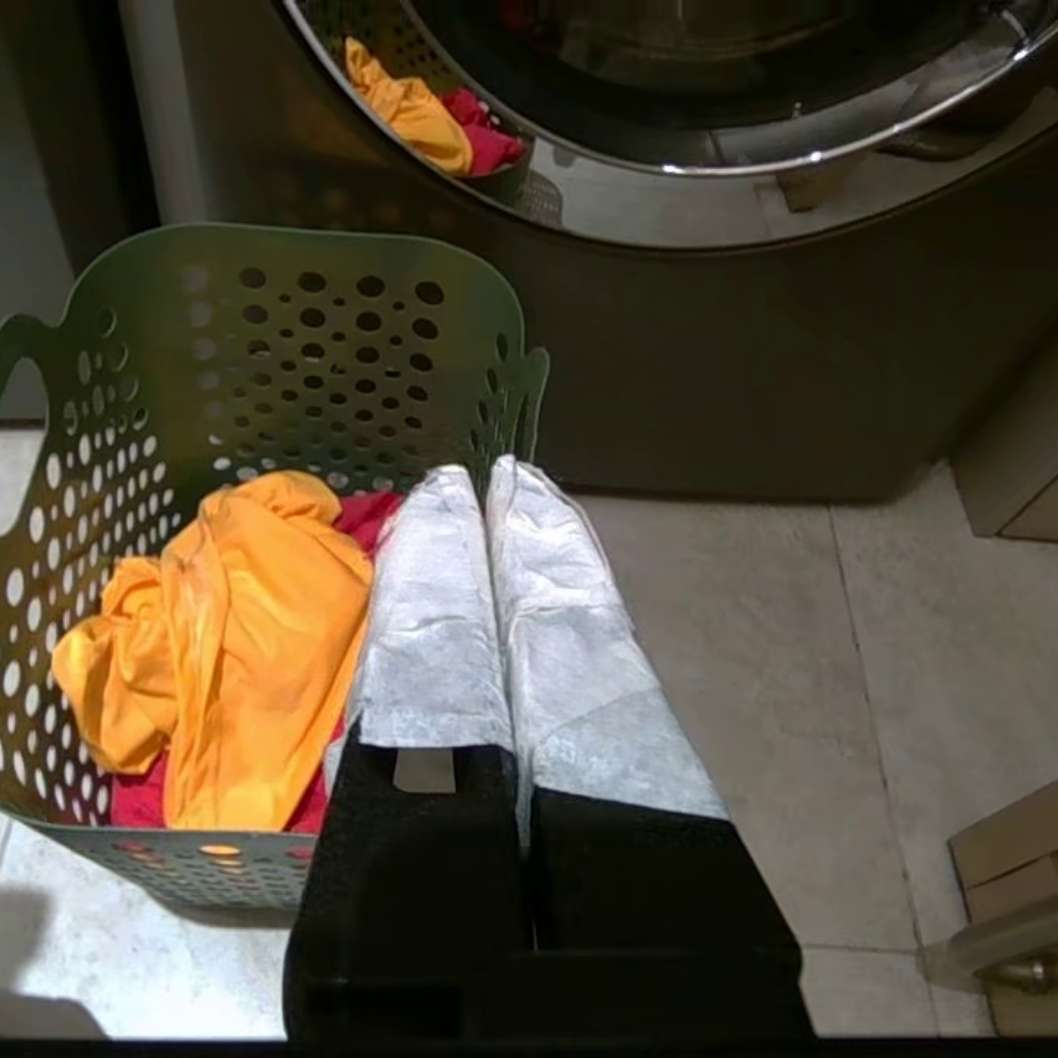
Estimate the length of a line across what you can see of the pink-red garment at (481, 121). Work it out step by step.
Physical span ≈ 4.7 cm
Edges: (472, 93), (496, 167)
Apparent span = sqrt((496 - 472)^2 + (167 - 93)^2) = 78 px
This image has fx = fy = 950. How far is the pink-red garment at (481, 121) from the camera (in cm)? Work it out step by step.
Distance = focal length * physical span / apparent span = 950 * 4.7 / 78 = 57.2 cm
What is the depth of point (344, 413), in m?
0.73
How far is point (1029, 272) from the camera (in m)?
0.64
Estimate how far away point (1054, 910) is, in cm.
50.9
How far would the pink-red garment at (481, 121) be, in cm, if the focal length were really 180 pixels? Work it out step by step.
Distance = focal length * physical span / apparent span = 180 * 4.7 / 78 = 10.8 cm
